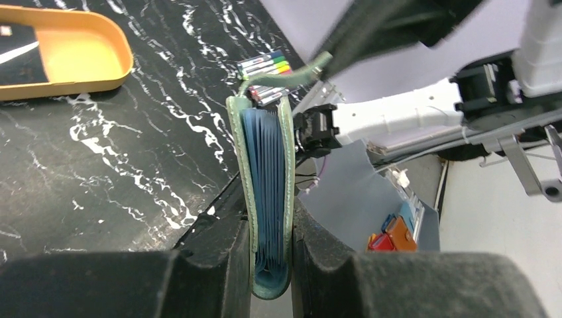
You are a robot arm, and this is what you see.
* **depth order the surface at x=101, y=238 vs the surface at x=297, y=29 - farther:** The surface at x=297, y=29.
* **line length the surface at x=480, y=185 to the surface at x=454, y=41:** 2799 mm.
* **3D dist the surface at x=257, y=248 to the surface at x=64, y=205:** 363 mm.
